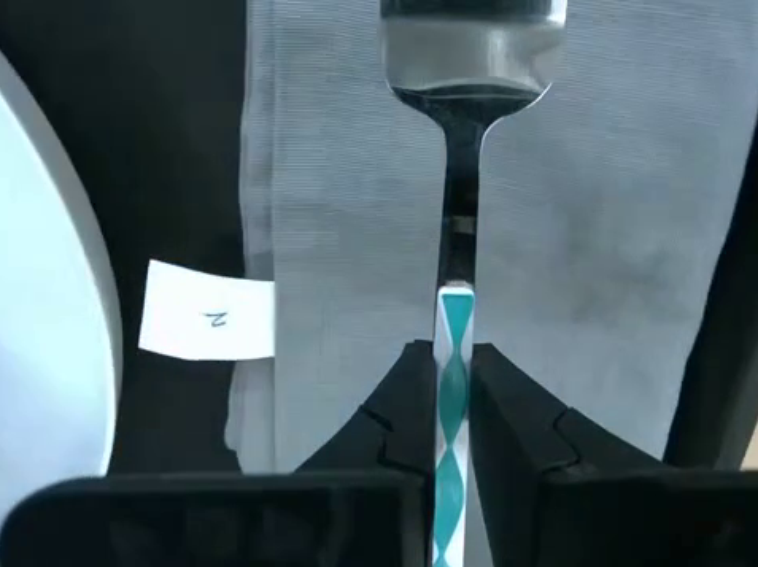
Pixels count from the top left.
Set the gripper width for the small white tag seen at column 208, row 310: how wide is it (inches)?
0.9 in, roughly.
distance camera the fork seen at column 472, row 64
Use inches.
About 3.2 in.
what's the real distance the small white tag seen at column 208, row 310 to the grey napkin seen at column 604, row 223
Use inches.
About 4.3 in.
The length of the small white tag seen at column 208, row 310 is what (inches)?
1.3 in.
